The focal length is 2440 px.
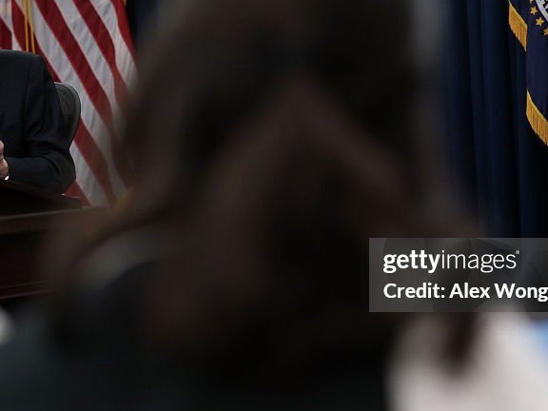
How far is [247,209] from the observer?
1364mm

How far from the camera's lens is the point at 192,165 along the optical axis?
1.42 metres

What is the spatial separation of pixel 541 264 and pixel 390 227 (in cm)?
762

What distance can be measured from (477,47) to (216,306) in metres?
8.05

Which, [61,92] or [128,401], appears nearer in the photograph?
[128,401]

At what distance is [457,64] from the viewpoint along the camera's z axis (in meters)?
9.45

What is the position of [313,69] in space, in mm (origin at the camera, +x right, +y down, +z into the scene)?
(22, -77, 1380)

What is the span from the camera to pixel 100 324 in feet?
4.71

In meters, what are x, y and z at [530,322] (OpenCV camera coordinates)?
(0.28, 0.13, 2.65)

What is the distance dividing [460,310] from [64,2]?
32.3 ft

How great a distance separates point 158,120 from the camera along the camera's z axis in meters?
1.43

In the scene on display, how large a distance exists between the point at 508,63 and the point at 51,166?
2282 millimetres

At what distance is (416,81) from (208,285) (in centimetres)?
17

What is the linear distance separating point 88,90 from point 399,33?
9737 millimetres

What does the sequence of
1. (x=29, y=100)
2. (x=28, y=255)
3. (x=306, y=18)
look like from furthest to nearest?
1. (x=29, y=100)
2. (x=28, y=255)
3. (x=306, y=18)

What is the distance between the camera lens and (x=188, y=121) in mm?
1398

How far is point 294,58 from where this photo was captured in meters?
1.38

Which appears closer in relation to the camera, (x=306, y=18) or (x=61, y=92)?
(x=306, y=18)

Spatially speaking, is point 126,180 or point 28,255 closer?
point 126,180

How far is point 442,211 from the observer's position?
1413 millimetres

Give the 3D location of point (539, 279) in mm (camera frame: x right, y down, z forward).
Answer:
(982, 272, 8998)

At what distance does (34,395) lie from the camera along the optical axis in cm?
146

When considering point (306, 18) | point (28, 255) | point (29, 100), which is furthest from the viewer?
point (29, 100)
